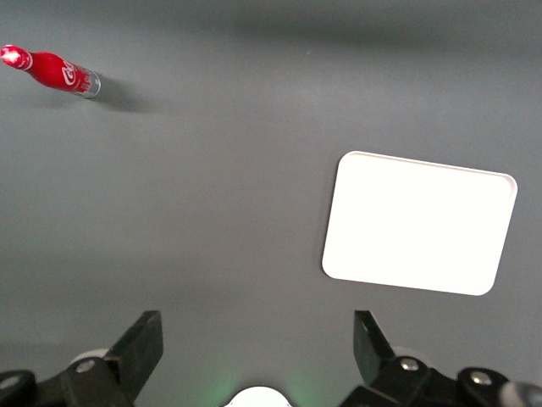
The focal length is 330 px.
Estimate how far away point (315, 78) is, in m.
0.62
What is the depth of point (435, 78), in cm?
62.5
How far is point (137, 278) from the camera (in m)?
0.66
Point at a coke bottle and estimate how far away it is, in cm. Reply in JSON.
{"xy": [55, 70], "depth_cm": 48.8}
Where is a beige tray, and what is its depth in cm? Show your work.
Pixel: (420, 221)
Edges: (329, 212), (505, 239)
Span in the image = √((505 − 329)² + (239 − 212)²) = 178 px
Actual span ≈ 37.9 cm
Distance from the camera = focal length × actual span / span in the image = 330 × 37.9 / 178 = 70.3 cm
